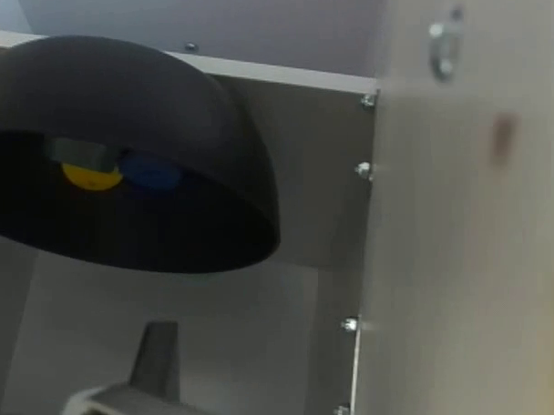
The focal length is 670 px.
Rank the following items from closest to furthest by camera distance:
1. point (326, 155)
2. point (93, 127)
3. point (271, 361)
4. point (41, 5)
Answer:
point (93, 127) → point (326, 155) → point (41, 5) → point (271, 361)

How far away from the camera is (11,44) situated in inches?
12.36

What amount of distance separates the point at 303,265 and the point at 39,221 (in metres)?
0.217

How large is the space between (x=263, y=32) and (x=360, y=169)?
140 millimetres

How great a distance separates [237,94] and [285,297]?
0.787 feet

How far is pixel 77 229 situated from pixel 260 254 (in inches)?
4.63

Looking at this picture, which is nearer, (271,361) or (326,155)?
(326,155)

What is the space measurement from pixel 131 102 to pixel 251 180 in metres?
0.065

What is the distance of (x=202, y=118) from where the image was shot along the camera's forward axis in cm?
27.2

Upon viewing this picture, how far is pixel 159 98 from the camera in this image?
0.260m

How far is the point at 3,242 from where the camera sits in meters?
0.461

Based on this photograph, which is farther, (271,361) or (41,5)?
(271,361)

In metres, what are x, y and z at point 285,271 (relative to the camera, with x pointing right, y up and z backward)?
(0.006, -0.051, -0.526)

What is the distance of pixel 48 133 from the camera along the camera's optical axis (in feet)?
0.766

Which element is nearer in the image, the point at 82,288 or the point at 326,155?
the point at 326,155

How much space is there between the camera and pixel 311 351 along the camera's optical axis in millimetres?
505

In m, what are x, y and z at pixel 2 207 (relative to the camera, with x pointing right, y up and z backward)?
(-0.152, 0.000, -0.363)

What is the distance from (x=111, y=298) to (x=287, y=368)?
0.149m

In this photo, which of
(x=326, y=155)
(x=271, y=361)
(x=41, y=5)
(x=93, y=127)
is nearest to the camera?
(x=93, y=127)

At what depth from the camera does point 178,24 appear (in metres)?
0.454

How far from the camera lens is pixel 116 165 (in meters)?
0.362

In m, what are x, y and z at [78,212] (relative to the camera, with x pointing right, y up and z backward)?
(-0.117, -0.003, -0.387)

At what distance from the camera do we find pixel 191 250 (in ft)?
1.266
